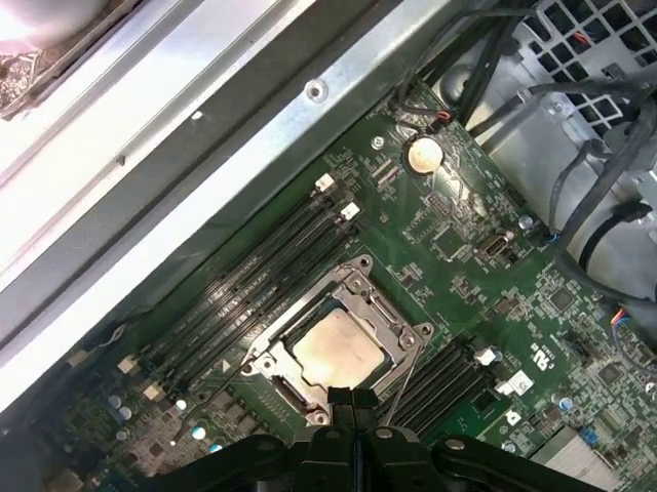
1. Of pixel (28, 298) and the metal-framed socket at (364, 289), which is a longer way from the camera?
It's the metal-framed socket at (364, 289).
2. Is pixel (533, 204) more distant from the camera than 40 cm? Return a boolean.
false
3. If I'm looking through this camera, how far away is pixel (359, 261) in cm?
Its depth is about 24.2 cm.
